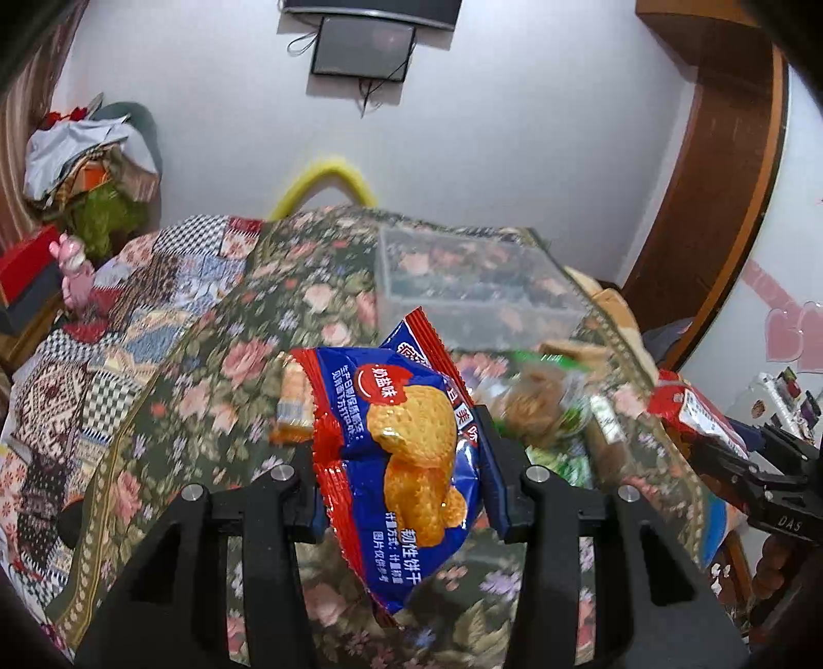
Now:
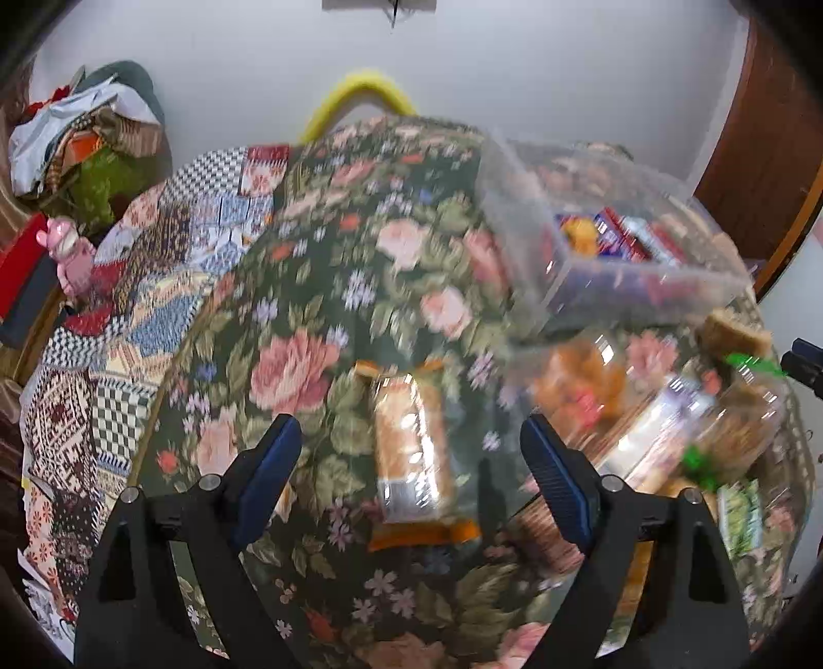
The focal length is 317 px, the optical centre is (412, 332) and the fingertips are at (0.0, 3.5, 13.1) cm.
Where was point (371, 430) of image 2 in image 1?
[281, 382]
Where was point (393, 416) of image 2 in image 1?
[292, 373]
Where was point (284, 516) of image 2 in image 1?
[228, 430]
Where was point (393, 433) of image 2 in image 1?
[291, 381]
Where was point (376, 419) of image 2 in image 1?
[284, 375]
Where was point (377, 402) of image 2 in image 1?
[285, 367]
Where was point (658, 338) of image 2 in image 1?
[490, 358]
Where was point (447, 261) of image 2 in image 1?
[342, 308]
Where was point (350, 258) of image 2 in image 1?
[287, 304]
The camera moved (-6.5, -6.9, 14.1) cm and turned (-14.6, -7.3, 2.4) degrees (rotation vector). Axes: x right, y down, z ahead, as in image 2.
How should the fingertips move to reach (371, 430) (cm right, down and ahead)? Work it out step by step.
In image 1: (281, 382)
Lens distortion: small
Without the rotation = (281, 382) rotated by (14.6, 7.3, -2.4) degrees = (328, 305)
Parallax in y = 305 − 430 = -125 px
Pixels from centre = 305 − 332 = -27 px
Depth = (focal length × move down − pixels from centre × move ahead) ÷ parallax = (317 × (-6.9) − (-27) × 14.1) ÷ (-125) = (-2187.3 − (-380.7)) ÷ (-125) = -1806.6 ÷ (-125) = 14.5 cm
Right of the camera ≈ -2.0 cm
Down from the camera ≈ 4.7 cm
Offset = (right, down, depth) − fingertips = (-2.0, 4.7, 14.5) − (0.0, 3.5, 13.1) = (-2.0, 1.2, 1.4) cm
Between the fingers? maybe
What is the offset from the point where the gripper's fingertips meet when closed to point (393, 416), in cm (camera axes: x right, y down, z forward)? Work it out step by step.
In image 1: (292, 373)
Lens distortion: small
Without the rotation = (292, 373) rotated by (14.6, 7.3, -2.4) degrees = (337, 296)
Parallax in y = 296 − 416 = -120 px
Pixels from centre = 296 − 332 = -36 px
Depth = (focal length × move down − pixels from centre × move ahead) ÷ parallax = (317 × (-6.9) − (-36) × 14.1) ÷ (-120) = (-2187.3 − (-507.6)) ÷ (-120) = -1679.7 ÷ (-120) = 14.0 cm
Right of the camera = (x − centre x) × depth ÷ focal length = (393 − 412) × 14.0 ÷ 317 = -0.8 cm
Down from the camera = (y − centre y) × depth ÷ focal length = (416 − 332) × 14.0 ÷ 317 = 3.7 cm
Offset = (right, down, depth) − fingertips = (-0.8, 3.7, 14.0) − (0.0, 3.5, 13.1) = (-0.8, 0.2, 0.9) cm
Between the fingers? maybe
